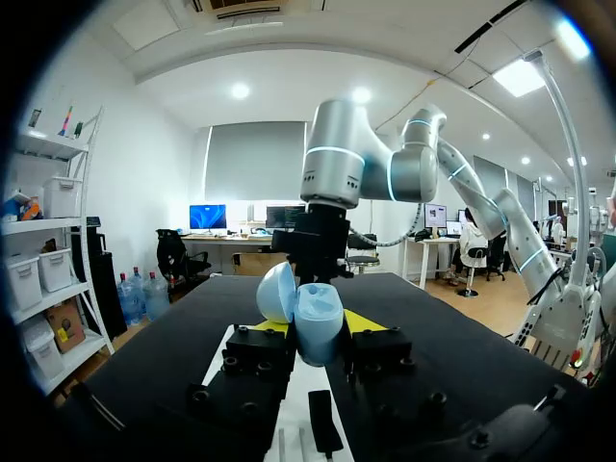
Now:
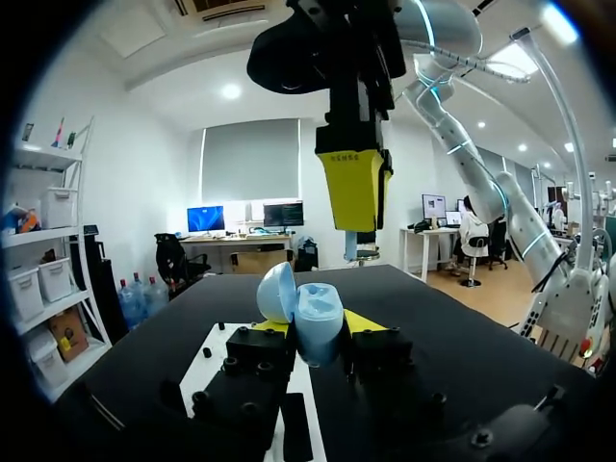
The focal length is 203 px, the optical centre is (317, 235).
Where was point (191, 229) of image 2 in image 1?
[192, 226]
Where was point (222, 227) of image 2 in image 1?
[224, 226]
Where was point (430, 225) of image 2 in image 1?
[431, 234]
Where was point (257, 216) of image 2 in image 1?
[259, 216]
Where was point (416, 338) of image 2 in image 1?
[420, 343]
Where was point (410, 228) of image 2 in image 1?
[411, 236]
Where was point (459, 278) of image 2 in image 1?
[457, 288]
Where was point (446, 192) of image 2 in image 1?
[447, 202]
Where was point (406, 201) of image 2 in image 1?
[408, 210]
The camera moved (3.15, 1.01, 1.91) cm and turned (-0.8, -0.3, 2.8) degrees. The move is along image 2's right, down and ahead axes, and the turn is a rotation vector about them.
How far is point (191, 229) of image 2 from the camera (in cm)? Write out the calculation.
In image 1: (192, 226)
Lens distortion: too large to triangulate
Depth ≈ 257.0 cm
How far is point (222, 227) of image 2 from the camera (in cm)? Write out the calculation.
In image 1: (224, 226)
Lens distortion: too large to triangulate
Depth ≈ 264.6 cm
